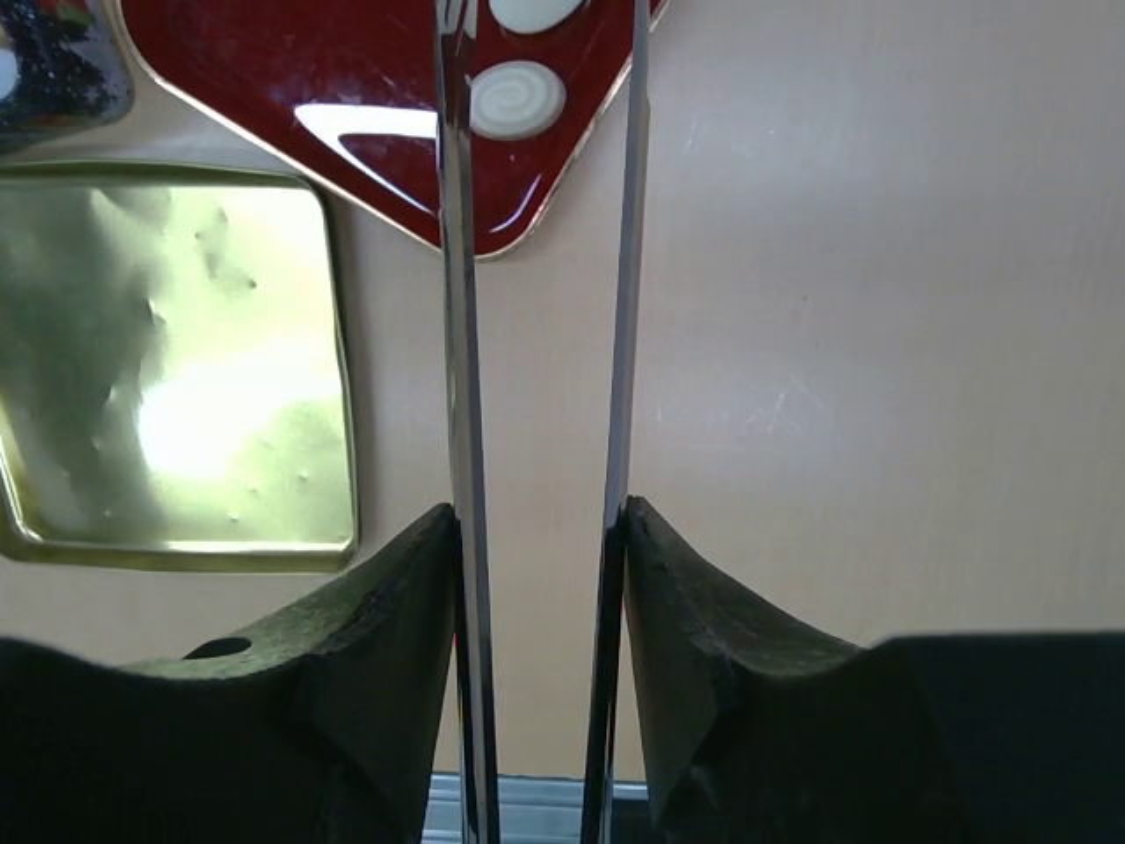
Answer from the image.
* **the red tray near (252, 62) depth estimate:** 26cm
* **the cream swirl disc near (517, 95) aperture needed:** 3cm
